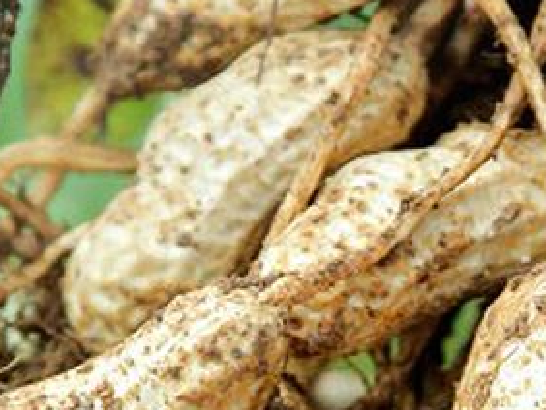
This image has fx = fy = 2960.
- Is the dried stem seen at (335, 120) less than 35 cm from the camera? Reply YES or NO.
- YES
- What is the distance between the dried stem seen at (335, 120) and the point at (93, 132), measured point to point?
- approx. 4.2 cm
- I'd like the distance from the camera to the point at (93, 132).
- approx. 30.1 cm
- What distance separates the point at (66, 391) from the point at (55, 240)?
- approx. 3.7 cm
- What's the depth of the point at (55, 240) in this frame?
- approx. 29.2 cm
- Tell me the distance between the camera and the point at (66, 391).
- approx. 25.8 cm
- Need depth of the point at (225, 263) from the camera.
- approx. 27.0 cm
